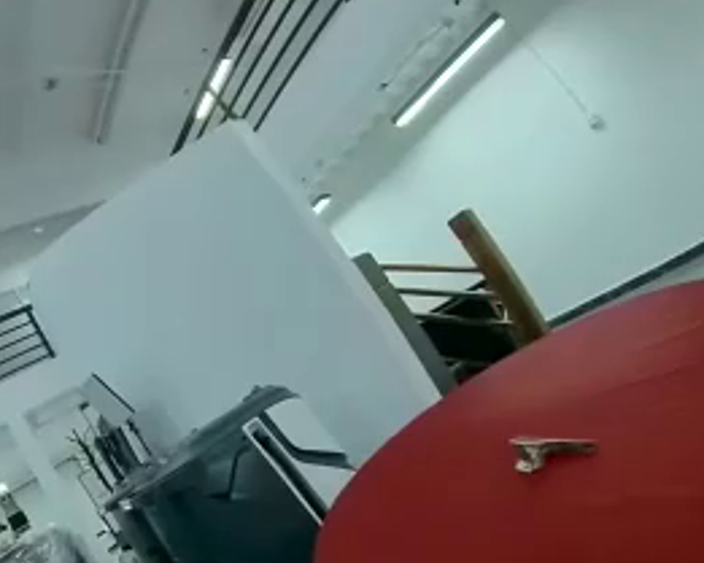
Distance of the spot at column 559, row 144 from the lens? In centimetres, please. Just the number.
363.9
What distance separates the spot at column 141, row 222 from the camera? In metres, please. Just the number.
2.160
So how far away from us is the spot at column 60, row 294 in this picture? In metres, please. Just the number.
3.095
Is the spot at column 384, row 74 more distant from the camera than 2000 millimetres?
yes
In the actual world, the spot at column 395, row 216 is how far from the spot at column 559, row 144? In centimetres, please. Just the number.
177.0
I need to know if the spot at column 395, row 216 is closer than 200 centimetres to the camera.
no
